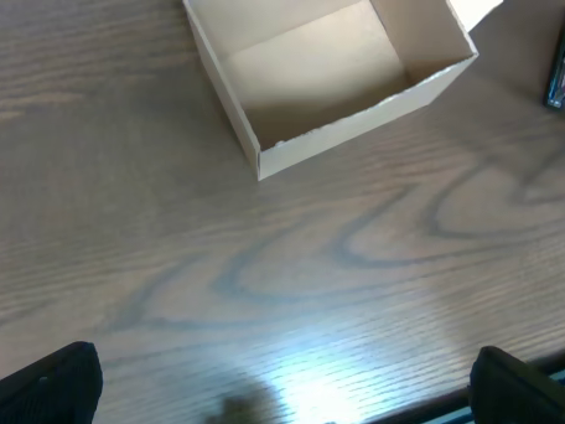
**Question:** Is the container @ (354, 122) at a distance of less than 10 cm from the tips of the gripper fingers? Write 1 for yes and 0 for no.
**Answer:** 0

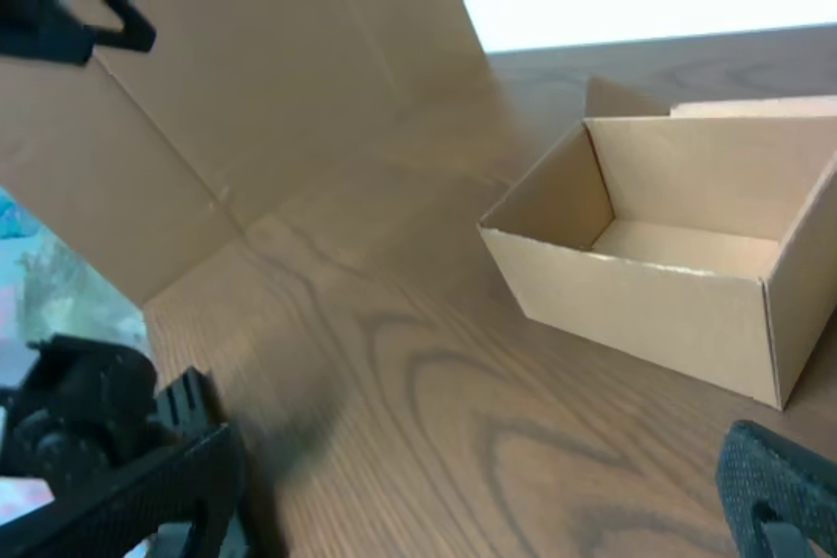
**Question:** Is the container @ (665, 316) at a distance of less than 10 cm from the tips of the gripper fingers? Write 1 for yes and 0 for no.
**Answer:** 0

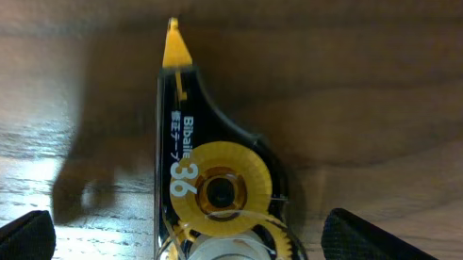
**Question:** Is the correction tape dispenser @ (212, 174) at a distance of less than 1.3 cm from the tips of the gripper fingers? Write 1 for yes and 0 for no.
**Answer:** 0

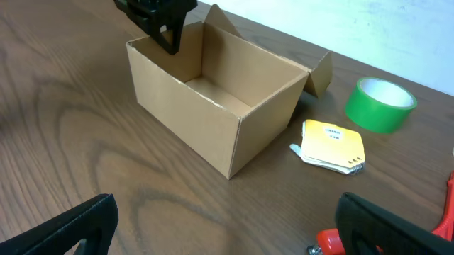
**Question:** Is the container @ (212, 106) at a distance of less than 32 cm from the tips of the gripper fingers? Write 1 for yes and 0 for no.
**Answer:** 1

